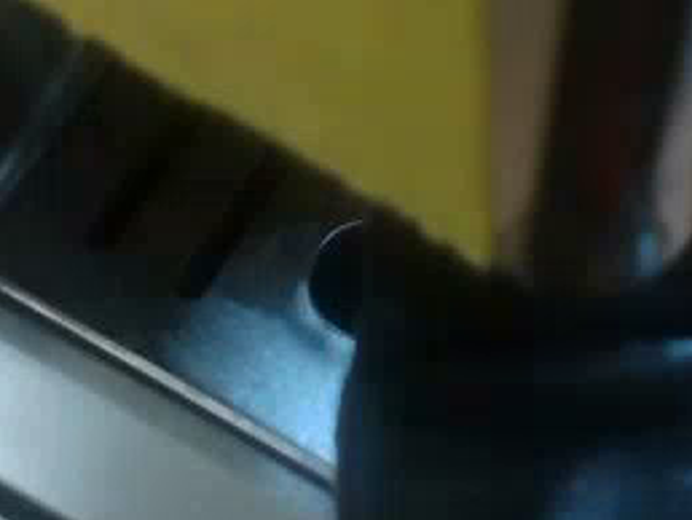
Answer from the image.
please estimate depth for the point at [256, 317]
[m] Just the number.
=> 0.246
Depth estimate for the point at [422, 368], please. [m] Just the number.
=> 0.094
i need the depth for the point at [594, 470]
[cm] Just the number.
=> 9.0
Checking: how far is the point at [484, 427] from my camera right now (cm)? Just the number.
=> 9.2
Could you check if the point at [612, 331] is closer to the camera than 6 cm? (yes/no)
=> no
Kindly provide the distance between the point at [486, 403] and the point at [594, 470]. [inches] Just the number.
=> 0.3
